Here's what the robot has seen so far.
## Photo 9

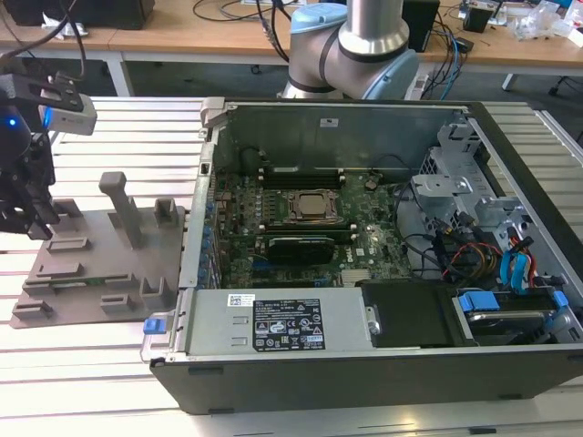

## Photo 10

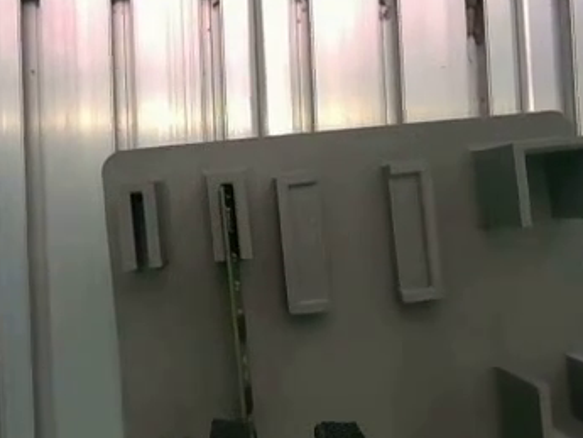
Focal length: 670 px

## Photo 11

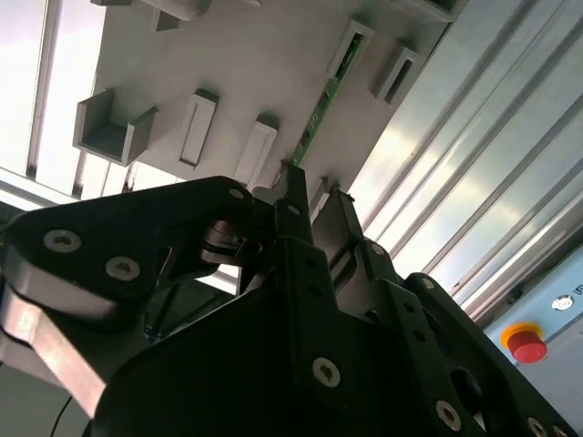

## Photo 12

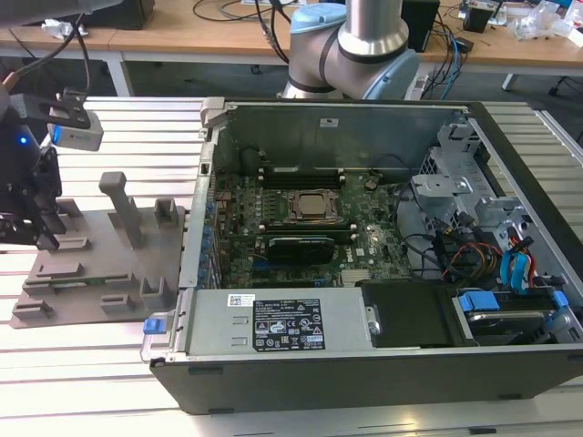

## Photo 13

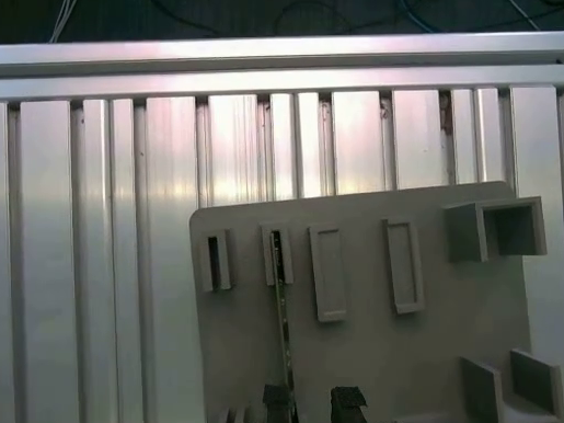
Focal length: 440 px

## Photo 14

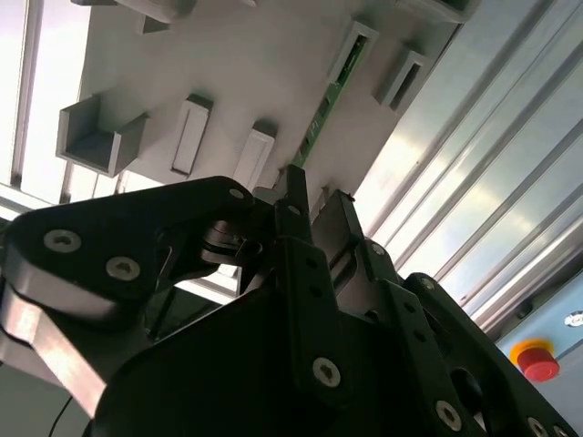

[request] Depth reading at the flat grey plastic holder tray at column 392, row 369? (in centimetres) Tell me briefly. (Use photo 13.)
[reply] 26.4 centimetres from the camera.
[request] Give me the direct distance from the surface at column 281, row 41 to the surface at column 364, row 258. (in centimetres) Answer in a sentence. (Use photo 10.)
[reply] It's about 10.1 centimetres.
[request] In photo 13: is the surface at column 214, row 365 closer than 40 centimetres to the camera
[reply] yes
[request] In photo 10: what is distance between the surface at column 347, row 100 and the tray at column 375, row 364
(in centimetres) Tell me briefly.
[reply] Approximately 11.5 centimetres.
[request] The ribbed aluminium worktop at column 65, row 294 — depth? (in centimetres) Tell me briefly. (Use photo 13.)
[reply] 26.7 centimetres.
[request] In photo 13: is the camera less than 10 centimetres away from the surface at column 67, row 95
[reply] no
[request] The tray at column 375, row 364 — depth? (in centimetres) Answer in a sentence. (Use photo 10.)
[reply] It's roughly 29.4 centimetres from the lens.
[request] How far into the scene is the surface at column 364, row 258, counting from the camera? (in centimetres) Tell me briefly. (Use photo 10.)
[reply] Roughly 29.2 centimetres.
